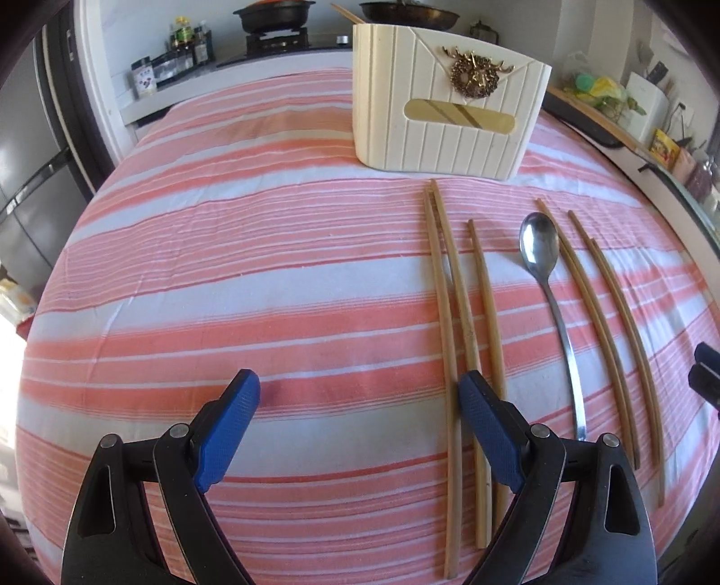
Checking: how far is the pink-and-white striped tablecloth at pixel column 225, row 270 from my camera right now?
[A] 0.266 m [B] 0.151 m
[B] 0.151 m
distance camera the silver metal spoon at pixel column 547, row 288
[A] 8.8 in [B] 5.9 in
[B] 5.9 in
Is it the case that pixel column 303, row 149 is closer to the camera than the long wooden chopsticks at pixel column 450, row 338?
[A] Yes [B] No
[B] No
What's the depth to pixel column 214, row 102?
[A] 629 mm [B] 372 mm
[B] 372 mm
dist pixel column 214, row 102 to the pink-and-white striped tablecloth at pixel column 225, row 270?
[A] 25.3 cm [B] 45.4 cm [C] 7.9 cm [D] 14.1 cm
[B] 45.4 cm
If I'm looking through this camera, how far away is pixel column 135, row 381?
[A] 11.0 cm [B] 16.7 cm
[A] 11.0 cm
